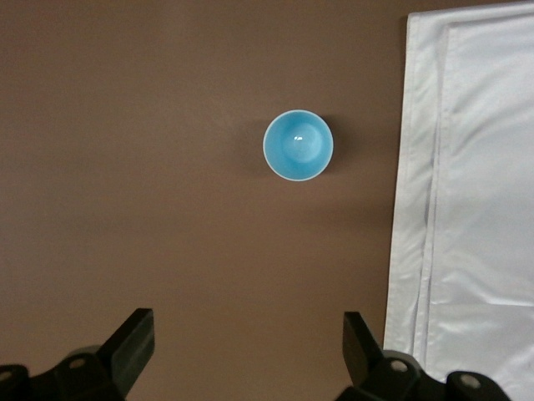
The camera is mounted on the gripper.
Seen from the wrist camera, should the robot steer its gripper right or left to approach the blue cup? right
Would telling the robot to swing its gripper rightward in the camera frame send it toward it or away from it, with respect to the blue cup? toward it
